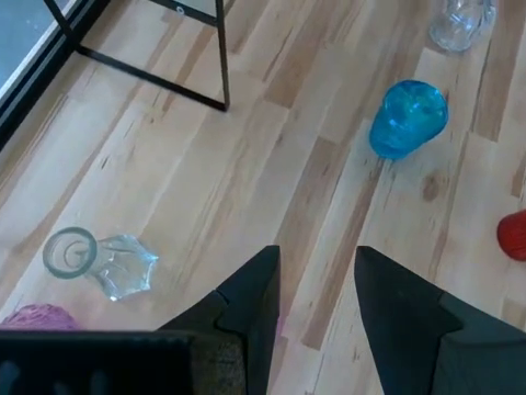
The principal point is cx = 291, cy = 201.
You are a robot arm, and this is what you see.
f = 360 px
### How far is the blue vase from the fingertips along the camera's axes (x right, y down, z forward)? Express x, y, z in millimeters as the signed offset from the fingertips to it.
[115, -102, 256]

